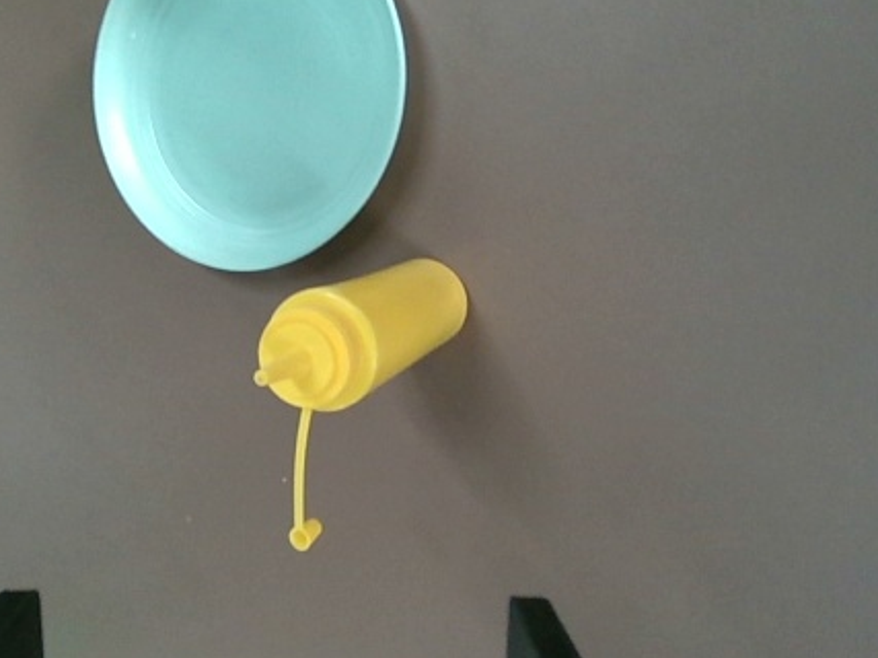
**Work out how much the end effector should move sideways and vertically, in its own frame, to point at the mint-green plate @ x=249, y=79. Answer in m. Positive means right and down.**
-0.03, -0.16

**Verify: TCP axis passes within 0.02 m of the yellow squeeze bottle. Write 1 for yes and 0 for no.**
0

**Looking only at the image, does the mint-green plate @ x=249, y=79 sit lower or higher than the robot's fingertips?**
higher

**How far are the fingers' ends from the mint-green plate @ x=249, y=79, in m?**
0.35

